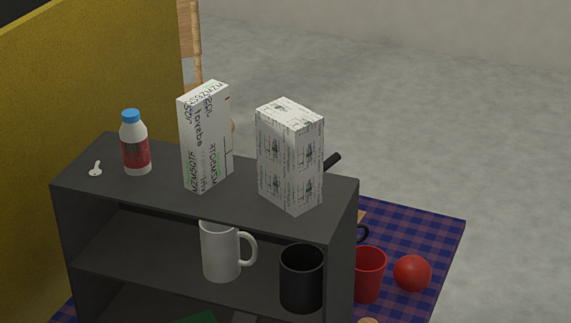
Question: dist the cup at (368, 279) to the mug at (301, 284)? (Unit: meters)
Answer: 0.31

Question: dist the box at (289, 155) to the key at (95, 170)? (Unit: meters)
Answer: 0.38

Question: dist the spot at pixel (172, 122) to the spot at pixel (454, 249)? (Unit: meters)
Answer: 0.78

